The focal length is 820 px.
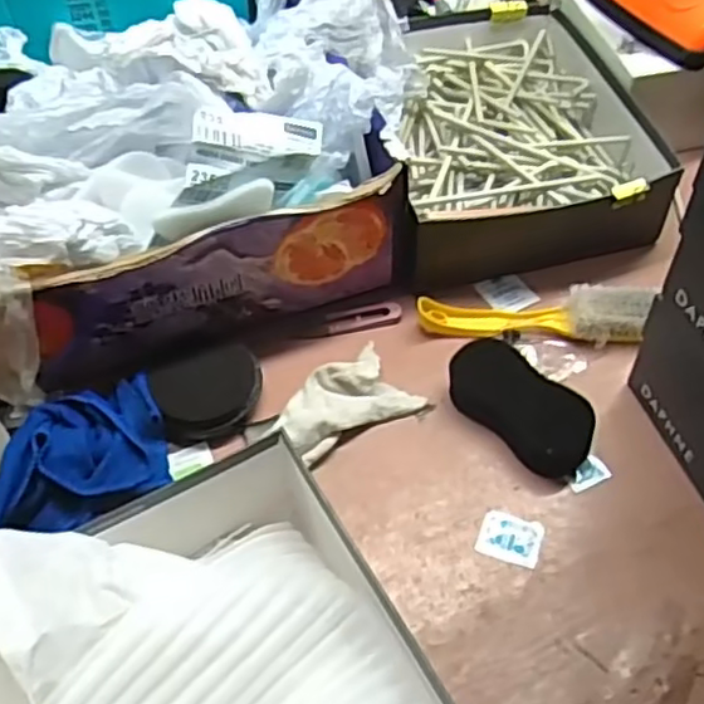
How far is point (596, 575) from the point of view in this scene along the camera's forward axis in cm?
59.6

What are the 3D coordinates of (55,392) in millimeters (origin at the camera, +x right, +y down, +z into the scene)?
(-242, 33, 681)

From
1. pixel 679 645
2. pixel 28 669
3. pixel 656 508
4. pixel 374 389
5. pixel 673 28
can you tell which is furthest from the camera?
pixel 673 28

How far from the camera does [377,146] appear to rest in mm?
667

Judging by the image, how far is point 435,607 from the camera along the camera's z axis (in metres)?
0.585

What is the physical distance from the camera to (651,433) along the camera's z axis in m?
0.655

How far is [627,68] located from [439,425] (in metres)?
0.398

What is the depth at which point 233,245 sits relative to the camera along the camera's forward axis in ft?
2.091

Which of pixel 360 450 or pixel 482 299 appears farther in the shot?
pixel 482 299

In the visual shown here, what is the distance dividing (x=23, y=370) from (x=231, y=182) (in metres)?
0.216

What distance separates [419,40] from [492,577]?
55.8 centimetres

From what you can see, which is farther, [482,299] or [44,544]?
[482,299]

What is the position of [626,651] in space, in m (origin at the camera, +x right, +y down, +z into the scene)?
(0.186, 0.203, 0.555)

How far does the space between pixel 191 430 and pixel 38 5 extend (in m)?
0.404

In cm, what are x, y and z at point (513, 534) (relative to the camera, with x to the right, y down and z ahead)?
(12.1, 13.6, 61.2)

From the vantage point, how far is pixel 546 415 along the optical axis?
652 mm

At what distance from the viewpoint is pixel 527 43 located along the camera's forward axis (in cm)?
88.8

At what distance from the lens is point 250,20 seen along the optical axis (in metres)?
0.762

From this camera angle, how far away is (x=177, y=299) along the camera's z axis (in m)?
0.663

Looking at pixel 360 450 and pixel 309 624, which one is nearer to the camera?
pixel 309 624

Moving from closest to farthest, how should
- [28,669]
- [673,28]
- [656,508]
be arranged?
1. [28,669]
2. [656,508]
3. [673,28]

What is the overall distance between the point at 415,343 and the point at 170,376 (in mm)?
214

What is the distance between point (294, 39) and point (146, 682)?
0.520 metres
